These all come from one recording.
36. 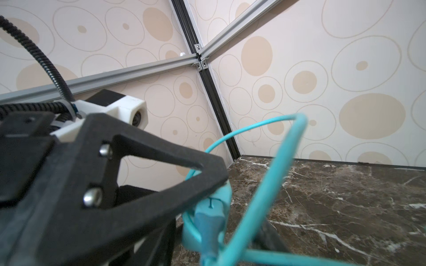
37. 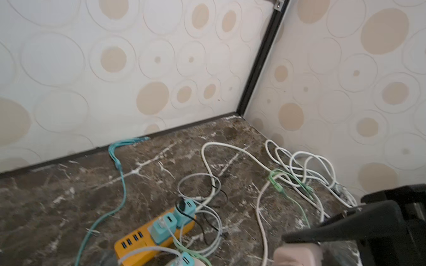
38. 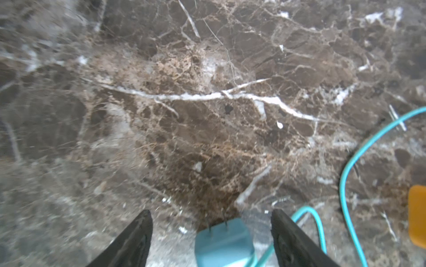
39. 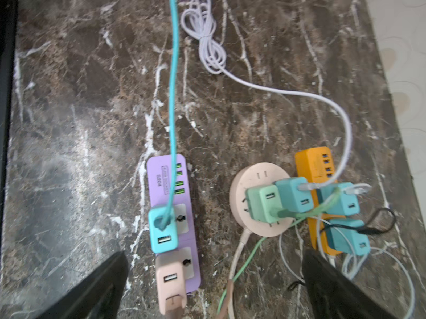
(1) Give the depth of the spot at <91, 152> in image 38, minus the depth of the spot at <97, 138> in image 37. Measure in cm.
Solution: -45.8cm
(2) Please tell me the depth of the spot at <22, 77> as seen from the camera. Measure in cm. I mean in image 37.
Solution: About 41.2cm
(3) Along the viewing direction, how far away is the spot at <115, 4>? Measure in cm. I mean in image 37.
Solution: About 44.3cm
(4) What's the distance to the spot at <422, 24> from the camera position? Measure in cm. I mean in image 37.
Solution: About 50.8cm
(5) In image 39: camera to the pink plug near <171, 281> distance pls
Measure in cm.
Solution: About 17.0cm
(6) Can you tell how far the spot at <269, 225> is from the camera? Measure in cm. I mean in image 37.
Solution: About 52.2cm
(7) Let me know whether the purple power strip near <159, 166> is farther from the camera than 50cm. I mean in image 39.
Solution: No
